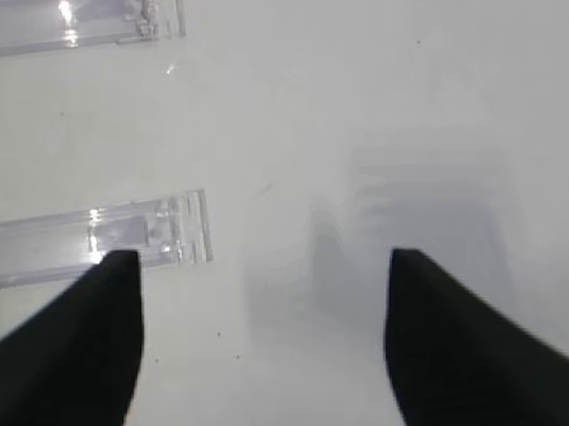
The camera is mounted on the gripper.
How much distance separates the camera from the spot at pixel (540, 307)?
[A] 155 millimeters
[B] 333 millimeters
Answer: B
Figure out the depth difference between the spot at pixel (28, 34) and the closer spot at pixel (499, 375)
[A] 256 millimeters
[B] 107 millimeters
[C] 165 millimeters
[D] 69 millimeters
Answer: A
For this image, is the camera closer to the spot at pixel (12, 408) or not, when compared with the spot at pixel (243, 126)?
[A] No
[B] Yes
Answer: B
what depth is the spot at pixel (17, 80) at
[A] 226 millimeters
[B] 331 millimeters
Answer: B
